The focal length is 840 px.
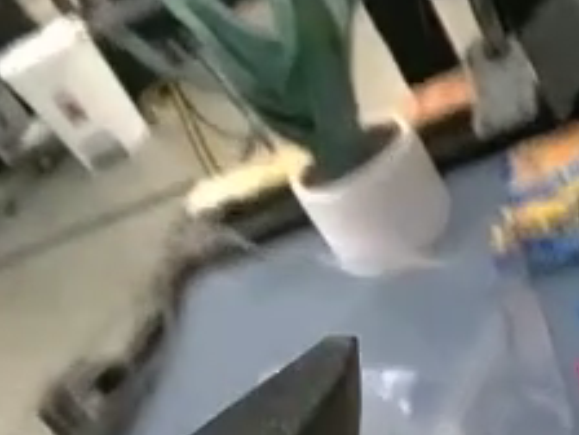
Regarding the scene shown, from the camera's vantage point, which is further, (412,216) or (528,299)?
(412,216)

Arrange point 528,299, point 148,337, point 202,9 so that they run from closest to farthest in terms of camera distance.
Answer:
point 528,299
point 202,9
point 148,337

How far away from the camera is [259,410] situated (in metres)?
0.08

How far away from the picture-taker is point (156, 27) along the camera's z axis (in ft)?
3.67

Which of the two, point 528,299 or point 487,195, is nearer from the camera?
point 528,299

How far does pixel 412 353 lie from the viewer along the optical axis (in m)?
0.49

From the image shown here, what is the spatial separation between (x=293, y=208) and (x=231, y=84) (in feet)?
0.60

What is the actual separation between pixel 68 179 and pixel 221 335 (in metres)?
3.85

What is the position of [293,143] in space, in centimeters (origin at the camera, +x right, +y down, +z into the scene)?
(0.5, -4.9, 56.3)

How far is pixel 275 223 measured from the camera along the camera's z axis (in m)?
0.71

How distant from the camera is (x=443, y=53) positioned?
101.0 centimetres

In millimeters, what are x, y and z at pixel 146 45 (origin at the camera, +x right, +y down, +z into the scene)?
(-182, -225, 1146)

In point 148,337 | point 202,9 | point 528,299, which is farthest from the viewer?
point 148,337

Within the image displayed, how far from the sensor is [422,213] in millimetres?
571

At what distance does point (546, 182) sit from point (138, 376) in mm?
324

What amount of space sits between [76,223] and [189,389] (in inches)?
128.10

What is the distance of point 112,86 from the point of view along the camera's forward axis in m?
3.99

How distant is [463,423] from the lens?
42.8cm

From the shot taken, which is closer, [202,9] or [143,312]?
[202,9]

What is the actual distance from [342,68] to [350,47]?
1.6 cm

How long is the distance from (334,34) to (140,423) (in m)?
0.29

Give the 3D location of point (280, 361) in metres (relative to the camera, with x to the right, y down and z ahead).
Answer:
(-0.004, 0.095, 0.563)

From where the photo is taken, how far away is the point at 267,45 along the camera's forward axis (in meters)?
0.52
